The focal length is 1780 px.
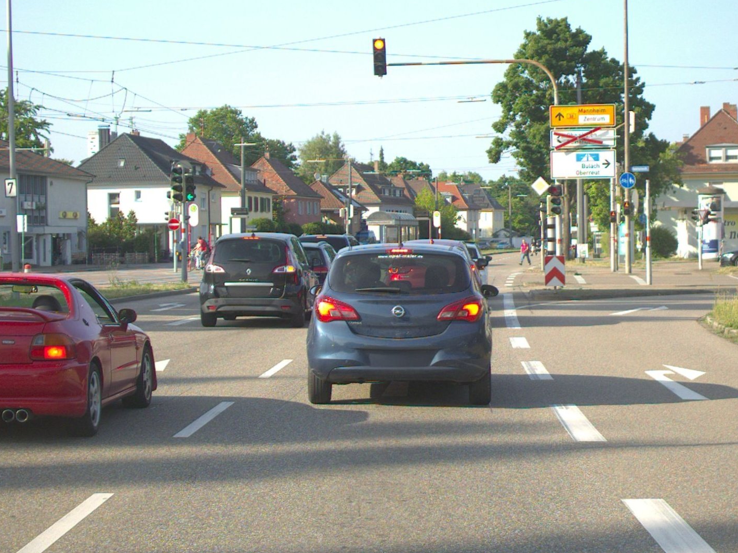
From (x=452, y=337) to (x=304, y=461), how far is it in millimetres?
3506

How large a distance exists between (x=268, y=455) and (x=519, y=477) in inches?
81.0

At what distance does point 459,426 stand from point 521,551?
5887mm

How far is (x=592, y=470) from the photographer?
1190 centimetres

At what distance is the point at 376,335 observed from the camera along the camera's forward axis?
15.7 meters

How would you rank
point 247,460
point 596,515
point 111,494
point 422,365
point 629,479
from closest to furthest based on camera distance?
1. point 596,515
2. point 111,494
3. point 629,479
4. point 247,460
5. point 422,365

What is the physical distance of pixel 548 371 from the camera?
20816mm

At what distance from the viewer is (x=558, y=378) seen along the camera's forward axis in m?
19.7

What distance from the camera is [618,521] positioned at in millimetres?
9772

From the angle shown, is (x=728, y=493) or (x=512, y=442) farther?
(x=512, y=442)

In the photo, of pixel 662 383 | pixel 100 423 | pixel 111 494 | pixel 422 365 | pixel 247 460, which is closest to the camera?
pixel 111 494

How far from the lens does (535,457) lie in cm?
1255

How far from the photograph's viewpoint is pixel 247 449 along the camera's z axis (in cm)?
1302

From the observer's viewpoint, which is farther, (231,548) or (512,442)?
(512,442)

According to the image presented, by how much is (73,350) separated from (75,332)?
0.22 meters

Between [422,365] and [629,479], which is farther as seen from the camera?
[422,365]

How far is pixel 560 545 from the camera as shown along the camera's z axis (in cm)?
884

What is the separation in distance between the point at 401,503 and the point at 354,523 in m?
0.73

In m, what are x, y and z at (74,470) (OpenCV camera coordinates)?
(-1.93, 1.26, 11.72)

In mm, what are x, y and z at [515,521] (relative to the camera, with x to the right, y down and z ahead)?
(801, 1334, 9718)

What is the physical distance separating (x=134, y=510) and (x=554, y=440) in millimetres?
4598

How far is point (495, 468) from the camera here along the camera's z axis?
475 inches

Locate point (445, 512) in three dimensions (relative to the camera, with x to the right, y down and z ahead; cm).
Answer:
(42, 130, 987)
